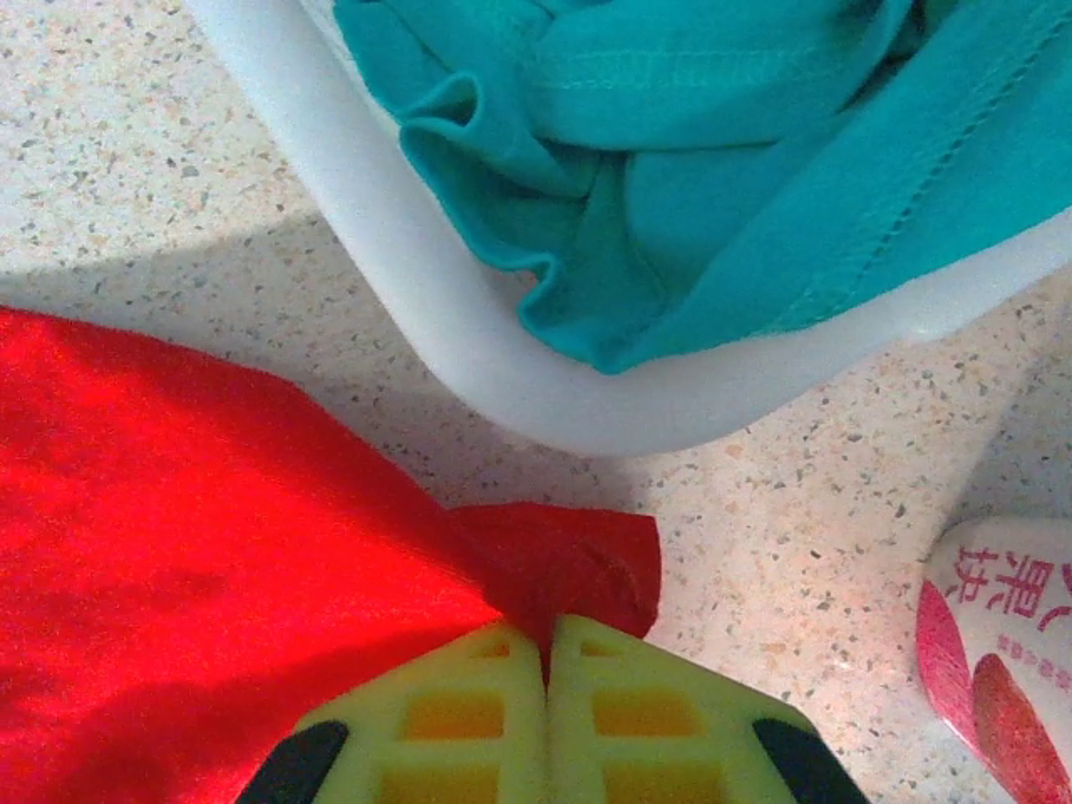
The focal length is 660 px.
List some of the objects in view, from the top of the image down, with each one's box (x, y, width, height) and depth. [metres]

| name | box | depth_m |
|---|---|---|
| teal cloth | [335, 0, 737, 374] | 0.119 |
| white plastic basket | [188, 0, 884, 456] | 0.099 |
| white and pink container | [918, 518, 154, 286] | 0.155 |

